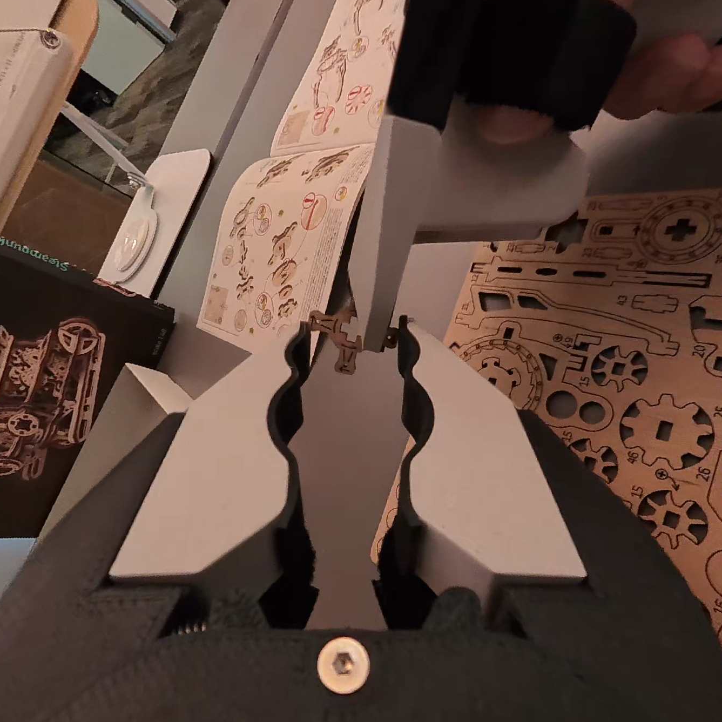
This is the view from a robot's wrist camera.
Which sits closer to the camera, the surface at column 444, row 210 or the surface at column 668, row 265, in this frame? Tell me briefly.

The surface at column 444, row 210 is closer to the camera.

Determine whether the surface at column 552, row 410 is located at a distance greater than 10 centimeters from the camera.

Yes

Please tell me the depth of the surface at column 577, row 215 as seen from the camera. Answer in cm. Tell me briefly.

17.3 centimeters.

